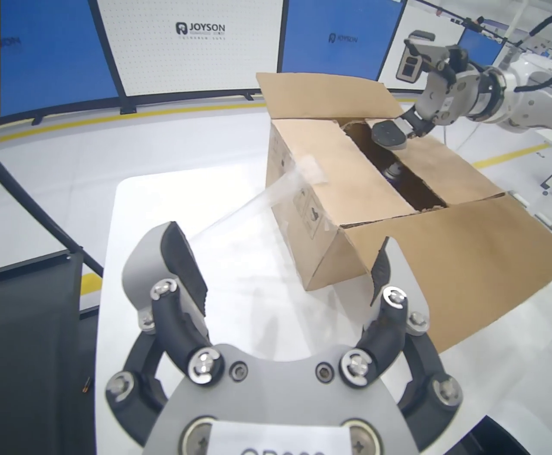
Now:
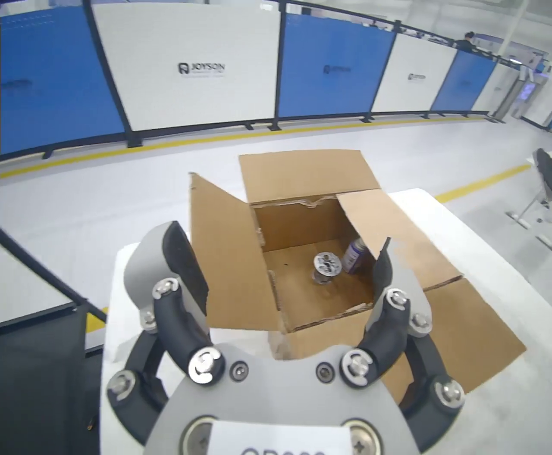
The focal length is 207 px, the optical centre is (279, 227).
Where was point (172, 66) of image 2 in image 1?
[170, 25]
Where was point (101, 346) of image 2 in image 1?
[96, 307]
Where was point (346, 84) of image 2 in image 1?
[351, 55]
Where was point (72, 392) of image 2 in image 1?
[66, 340]
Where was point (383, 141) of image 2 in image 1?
hidden
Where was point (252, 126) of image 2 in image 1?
[251, 97]
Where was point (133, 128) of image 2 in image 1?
[127, 93]
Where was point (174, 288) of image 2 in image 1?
on the gripper
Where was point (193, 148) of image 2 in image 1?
[190, 116]
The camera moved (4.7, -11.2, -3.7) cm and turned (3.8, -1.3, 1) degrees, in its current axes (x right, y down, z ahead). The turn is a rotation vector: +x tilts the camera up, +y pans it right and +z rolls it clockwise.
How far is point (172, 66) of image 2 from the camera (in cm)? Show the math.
Same point in image 1: (170, 25)
Lens distortion: too large to triangulate
Estimated depth ≈ 167.5 cm
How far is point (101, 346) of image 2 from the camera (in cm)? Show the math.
Same point in image 1: (96, 307)
Lens distortion: too large to triangulate
Estimated depth ≈ 78.2 cm
